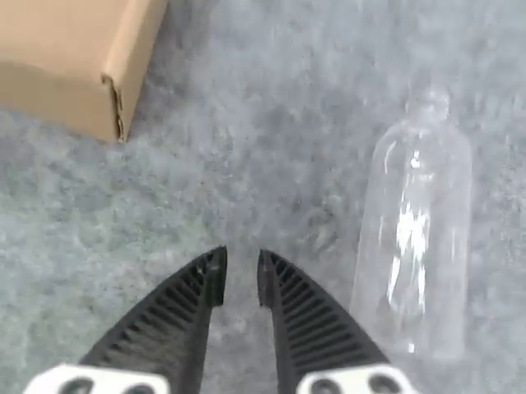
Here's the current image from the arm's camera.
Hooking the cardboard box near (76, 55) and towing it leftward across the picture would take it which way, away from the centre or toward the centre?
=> away from the centre
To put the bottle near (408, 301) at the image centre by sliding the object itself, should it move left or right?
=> left
